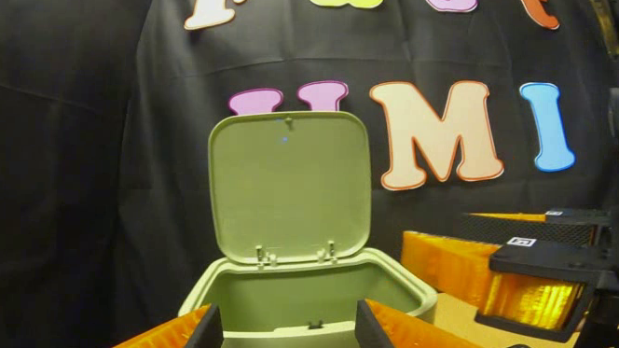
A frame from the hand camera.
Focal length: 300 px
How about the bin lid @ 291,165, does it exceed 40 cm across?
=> nope
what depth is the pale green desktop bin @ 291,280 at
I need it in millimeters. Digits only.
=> 353
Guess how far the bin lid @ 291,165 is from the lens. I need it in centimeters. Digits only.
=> 34.7
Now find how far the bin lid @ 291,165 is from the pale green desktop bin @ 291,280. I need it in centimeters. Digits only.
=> 16.4
